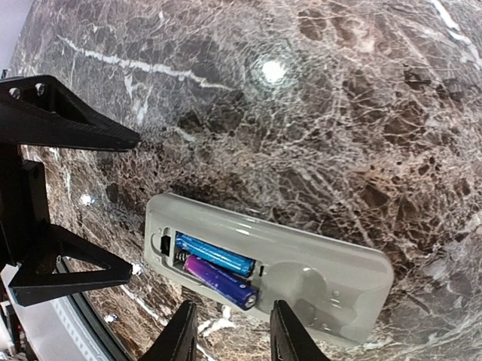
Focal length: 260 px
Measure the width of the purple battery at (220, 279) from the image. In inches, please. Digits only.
0.4

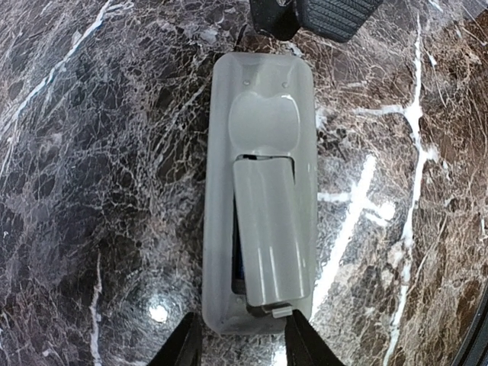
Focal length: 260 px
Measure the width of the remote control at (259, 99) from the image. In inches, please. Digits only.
1.9

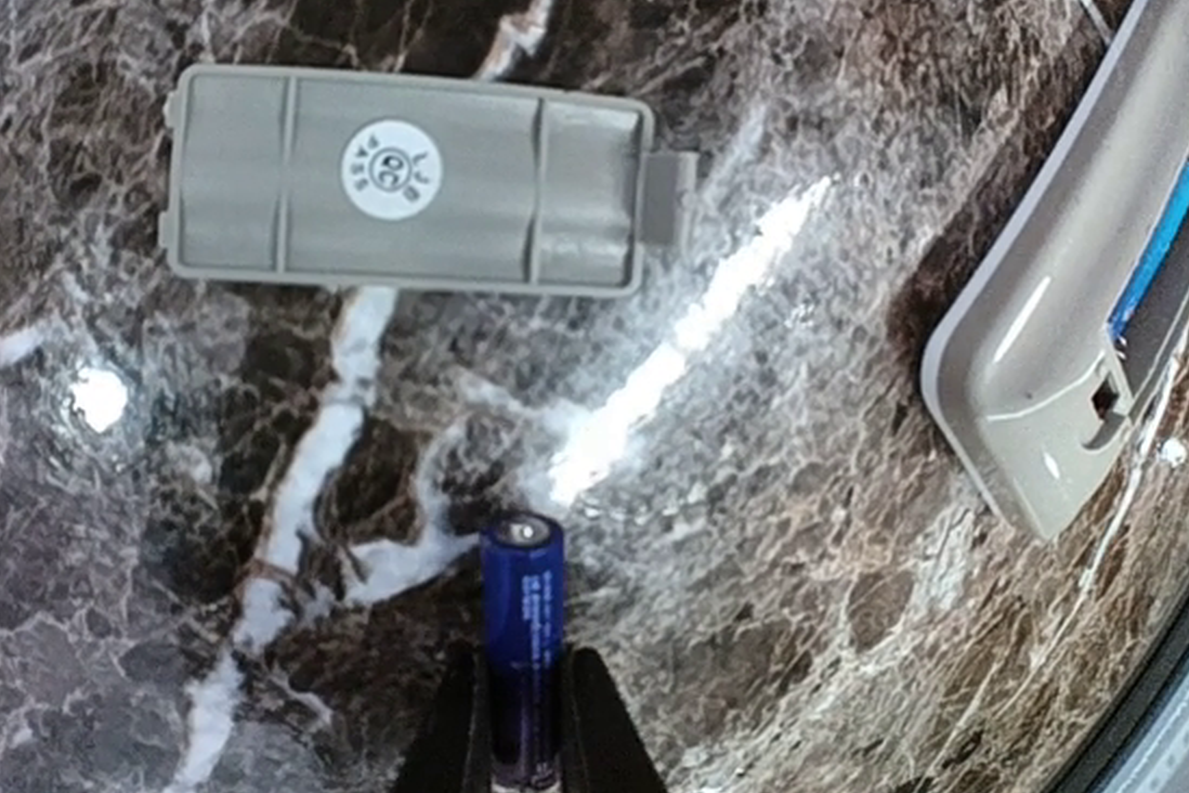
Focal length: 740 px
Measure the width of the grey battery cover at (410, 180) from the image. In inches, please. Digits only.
0.9

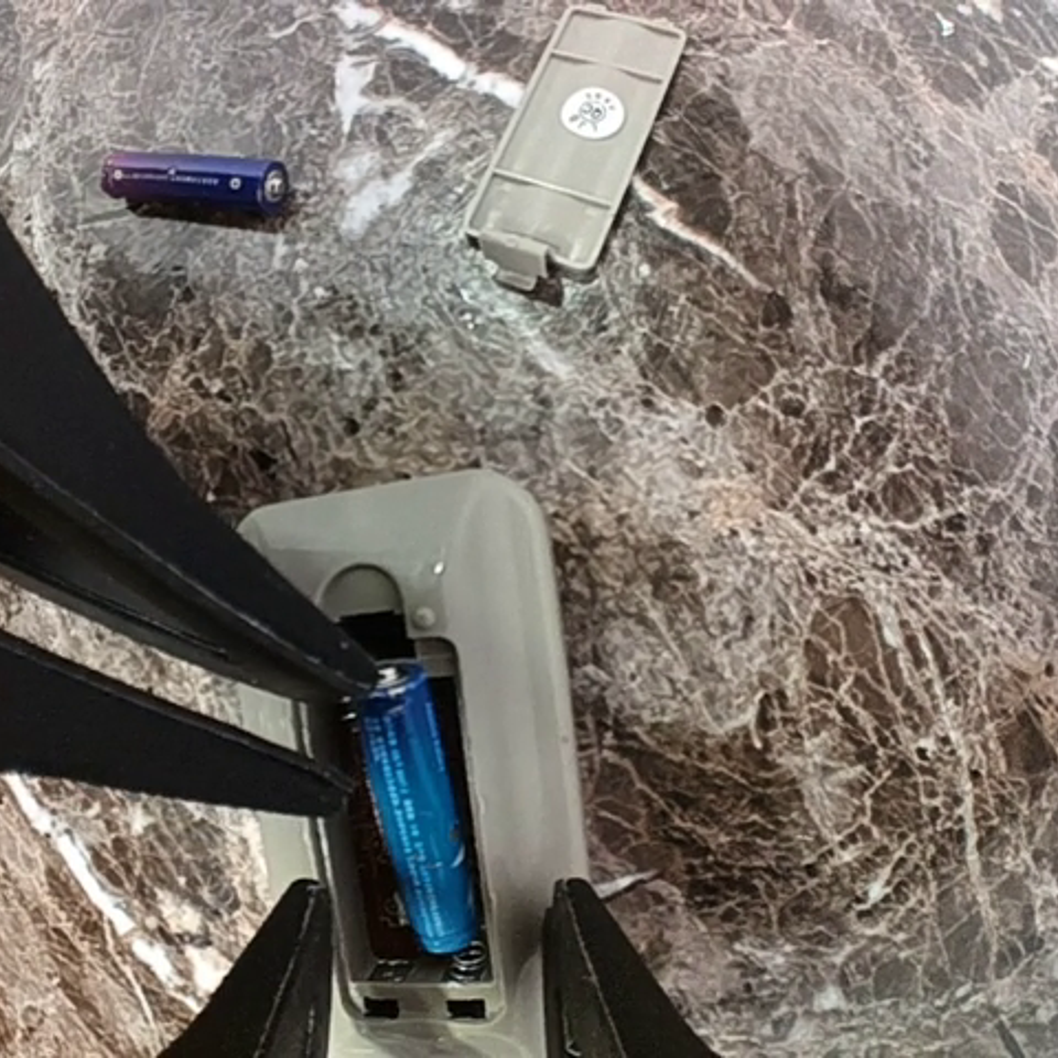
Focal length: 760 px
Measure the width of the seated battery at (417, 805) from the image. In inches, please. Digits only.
0.4

